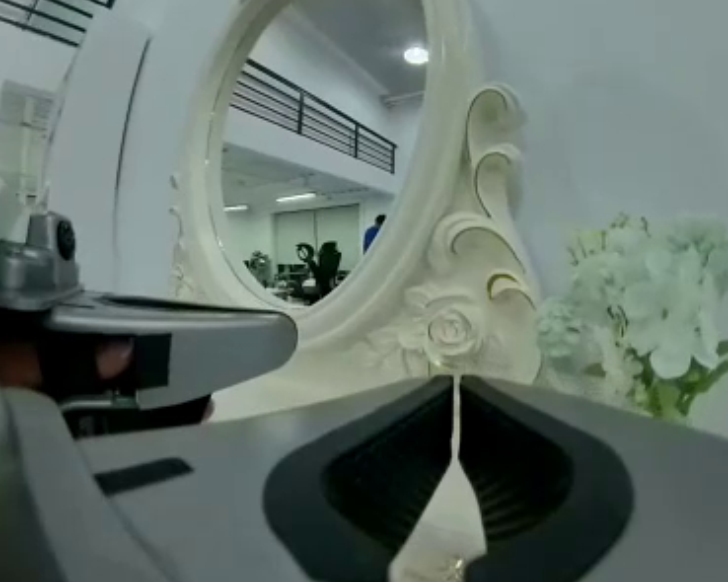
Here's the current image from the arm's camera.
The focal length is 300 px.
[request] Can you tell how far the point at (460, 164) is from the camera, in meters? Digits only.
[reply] 0.242
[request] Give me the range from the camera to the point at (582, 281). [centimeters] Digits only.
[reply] 14.9
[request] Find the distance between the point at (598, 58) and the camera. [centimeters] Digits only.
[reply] 16.9
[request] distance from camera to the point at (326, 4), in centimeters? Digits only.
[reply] 35.9
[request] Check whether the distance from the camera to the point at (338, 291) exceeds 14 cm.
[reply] Yes.
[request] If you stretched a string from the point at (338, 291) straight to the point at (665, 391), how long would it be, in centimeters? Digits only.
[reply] 29.6
